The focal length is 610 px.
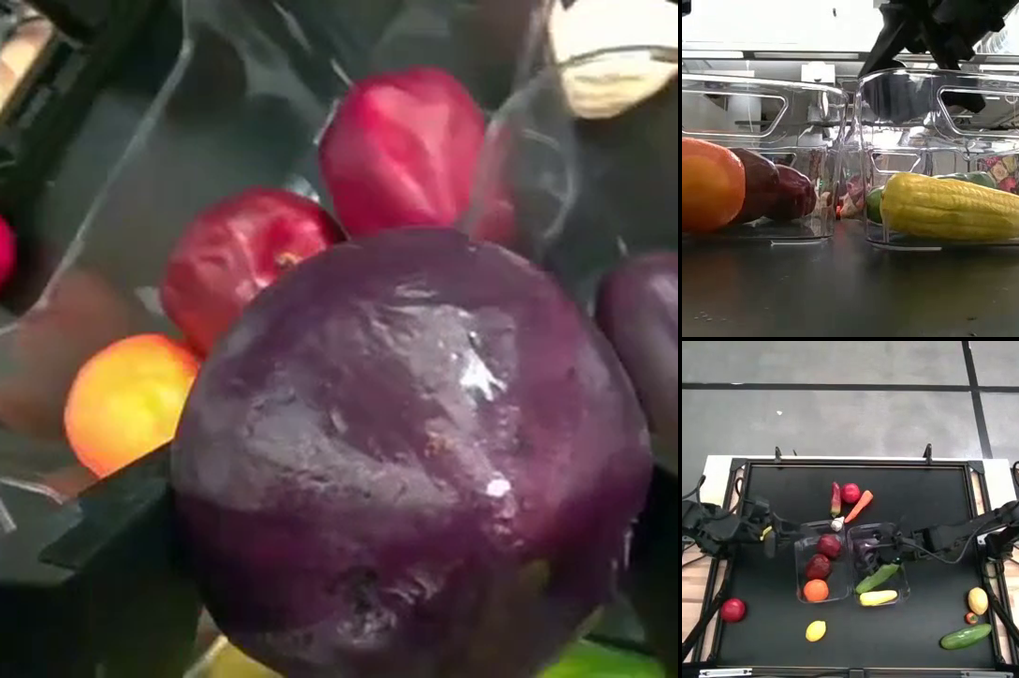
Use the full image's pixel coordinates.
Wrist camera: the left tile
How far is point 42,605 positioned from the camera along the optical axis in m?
0.053

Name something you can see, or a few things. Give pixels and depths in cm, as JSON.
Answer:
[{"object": "round purple vegetable", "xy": [403, 452], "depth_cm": 6.9}]

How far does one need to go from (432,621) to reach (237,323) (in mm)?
45

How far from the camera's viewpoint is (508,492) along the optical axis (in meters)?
0.067

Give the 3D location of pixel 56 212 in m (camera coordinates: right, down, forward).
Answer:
(-0.207, -0.094, 0.458)

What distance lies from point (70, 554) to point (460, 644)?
0.044 m

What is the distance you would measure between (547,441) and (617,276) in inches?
6.02

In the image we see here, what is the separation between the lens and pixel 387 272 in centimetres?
7.8

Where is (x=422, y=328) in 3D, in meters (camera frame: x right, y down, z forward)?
(0.010, -0.001, 0.073)

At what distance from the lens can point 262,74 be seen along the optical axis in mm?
302

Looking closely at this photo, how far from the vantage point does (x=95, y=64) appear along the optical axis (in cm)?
46.4

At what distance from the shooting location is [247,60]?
29.3 cm

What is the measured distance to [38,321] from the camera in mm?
280

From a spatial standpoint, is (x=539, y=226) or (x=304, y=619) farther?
(x=539, y=226)

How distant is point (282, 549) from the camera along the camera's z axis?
0.070 metres

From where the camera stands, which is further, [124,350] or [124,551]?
[124,350]

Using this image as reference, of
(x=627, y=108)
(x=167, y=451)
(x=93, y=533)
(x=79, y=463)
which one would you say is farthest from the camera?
(x=79, y=463)

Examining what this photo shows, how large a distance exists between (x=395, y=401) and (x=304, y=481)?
14 millimetres
